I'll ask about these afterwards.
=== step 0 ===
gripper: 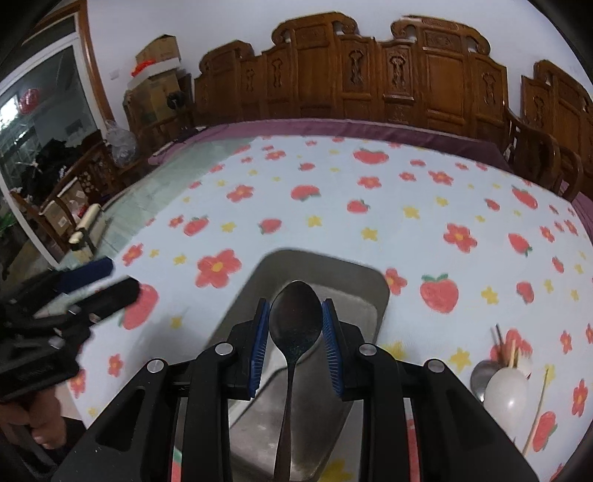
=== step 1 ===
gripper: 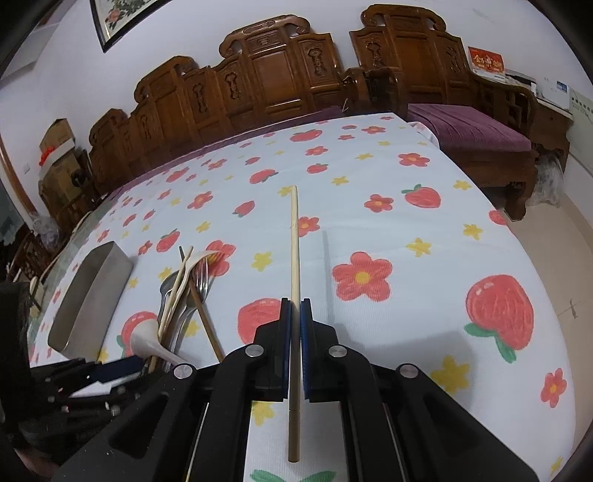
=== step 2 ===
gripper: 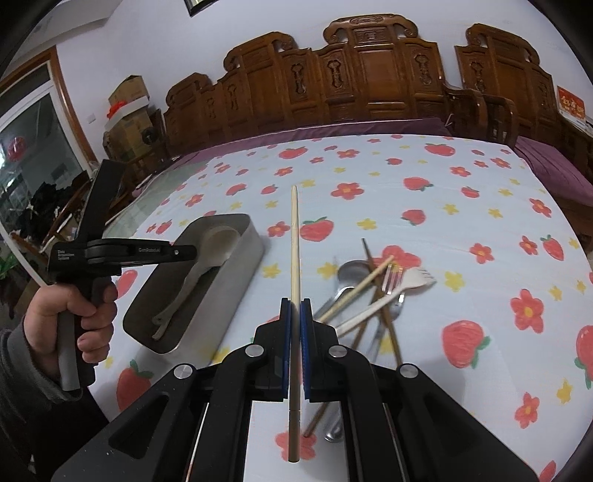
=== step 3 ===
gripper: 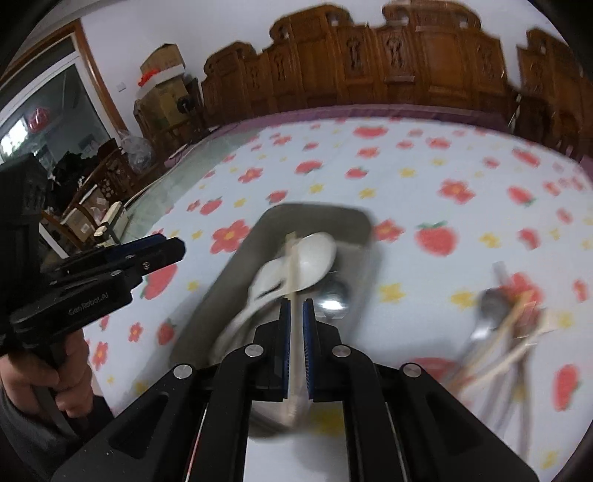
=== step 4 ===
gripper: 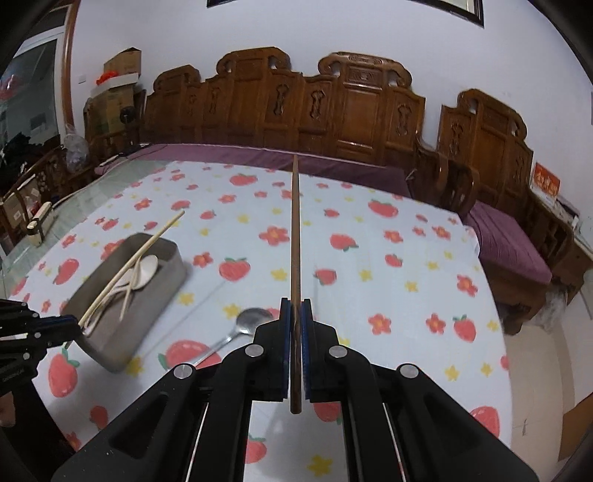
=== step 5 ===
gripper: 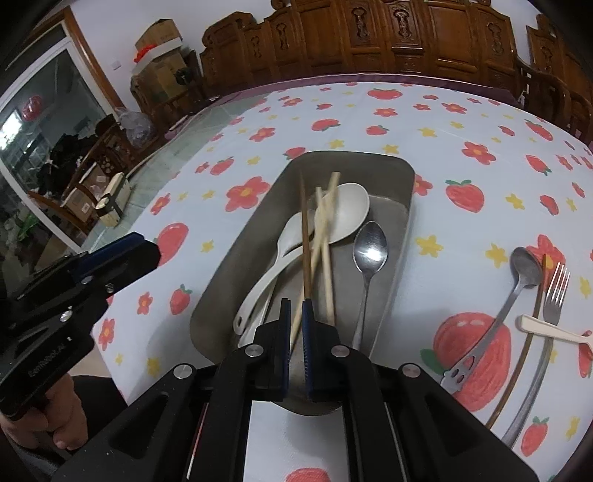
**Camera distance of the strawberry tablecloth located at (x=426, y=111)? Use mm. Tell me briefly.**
Looks like 312 millimetres.

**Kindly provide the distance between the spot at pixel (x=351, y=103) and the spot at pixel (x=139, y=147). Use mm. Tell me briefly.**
About 1661 millimetres apart.

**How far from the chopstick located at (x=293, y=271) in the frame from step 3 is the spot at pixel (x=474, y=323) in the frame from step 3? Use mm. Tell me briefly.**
About 187 millimetres.

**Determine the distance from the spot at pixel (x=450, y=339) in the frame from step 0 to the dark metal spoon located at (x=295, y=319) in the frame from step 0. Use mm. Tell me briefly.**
Roughly 173 millimetres.

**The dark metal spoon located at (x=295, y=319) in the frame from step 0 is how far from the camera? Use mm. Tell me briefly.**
Close to 120 millimetres.

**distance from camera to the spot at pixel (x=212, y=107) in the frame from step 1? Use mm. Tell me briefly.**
It's 1087 millimetres away.

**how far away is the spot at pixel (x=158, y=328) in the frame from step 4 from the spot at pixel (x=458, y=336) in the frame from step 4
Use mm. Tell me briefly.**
About 432 millimetres apart.

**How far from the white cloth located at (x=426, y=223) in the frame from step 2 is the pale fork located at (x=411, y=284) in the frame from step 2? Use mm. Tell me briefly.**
Just about 124 millimetres.

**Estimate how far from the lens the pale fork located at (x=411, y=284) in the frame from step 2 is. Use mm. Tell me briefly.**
199 millimetres, roughly.

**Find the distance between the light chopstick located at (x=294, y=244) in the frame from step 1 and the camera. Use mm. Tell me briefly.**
Depth: 167 millimetres.

